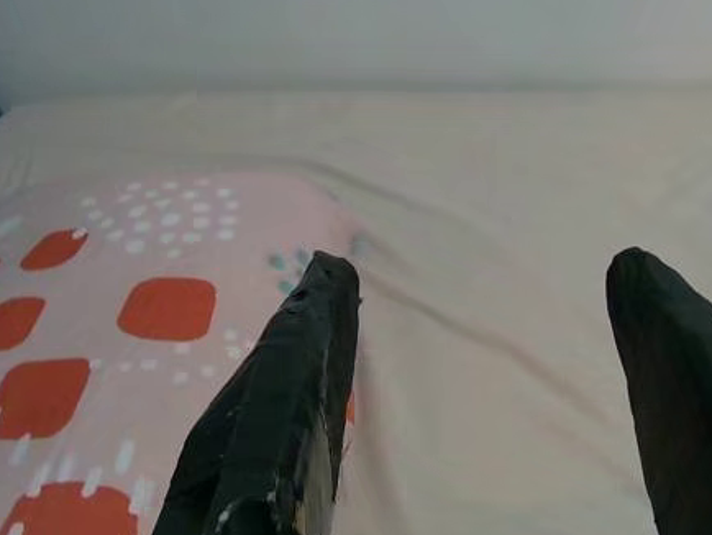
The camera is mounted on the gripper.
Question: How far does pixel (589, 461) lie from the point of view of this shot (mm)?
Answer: 520

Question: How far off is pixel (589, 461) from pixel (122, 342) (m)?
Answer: 0.352

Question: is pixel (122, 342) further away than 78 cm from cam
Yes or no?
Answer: no

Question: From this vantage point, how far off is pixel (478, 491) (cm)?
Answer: 50.4

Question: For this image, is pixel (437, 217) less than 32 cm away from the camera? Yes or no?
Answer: no

